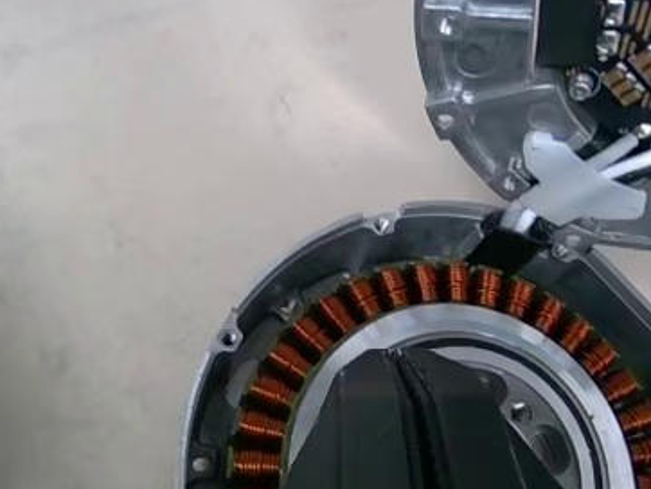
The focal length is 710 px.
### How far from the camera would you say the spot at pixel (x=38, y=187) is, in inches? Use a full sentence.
The spot at pixel (x=38, y=187) is at a depth of 5.8 inches.

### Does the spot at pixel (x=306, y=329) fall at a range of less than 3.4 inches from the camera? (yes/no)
no

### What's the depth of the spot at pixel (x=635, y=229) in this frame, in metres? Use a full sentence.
In camera coordinates, the spot at pixel (x=635, y=229) has a depth of 0.128 metres.

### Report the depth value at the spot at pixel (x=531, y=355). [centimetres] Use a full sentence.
Relative to the camera, the spot at pixel (x=531, y=355) sits at a depth of 12.6 centimetres.

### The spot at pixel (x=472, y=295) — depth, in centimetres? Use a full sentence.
The estimated depth of the spot at pixel (x=472, y=295) from the camera is 13.2 centimetres.

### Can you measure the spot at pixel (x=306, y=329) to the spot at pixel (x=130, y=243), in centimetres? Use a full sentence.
The distance of the spot at pixel (x=306, y=329) from the spot at pixel (x=130, y=243) is about 4.7 centimetres.

